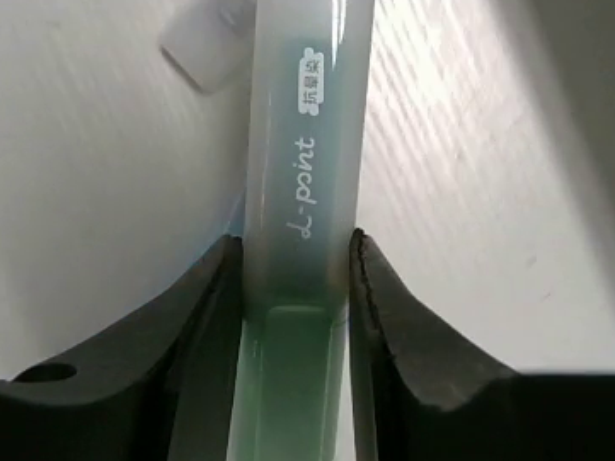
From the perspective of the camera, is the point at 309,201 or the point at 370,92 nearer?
the point at 309,201

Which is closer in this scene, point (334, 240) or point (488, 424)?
point (488, 424)

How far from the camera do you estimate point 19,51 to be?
20.8 cm

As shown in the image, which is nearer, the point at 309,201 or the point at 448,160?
the point at 309,201

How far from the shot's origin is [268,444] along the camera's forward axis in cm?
14.0

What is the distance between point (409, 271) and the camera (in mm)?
227

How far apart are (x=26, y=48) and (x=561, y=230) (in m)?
0.186

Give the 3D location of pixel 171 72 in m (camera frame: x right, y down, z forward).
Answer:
(-0.043, -0.051, 0.211)

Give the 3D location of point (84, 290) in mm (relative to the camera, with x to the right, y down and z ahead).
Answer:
(-73, 19, 224)

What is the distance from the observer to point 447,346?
0.285ft

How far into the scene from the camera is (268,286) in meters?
0.133

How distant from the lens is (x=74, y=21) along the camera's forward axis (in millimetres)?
207

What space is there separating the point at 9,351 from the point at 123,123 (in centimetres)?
8.6

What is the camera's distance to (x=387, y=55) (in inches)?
8.37

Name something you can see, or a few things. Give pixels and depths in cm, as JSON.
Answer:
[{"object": "green pen", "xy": [300, 167], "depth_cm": 13.1}]

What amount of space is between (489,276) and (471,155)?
4.2 cm

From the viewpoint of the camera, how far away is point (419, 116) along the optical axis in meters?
0.217

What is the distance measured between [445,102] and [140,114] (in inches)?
3.91
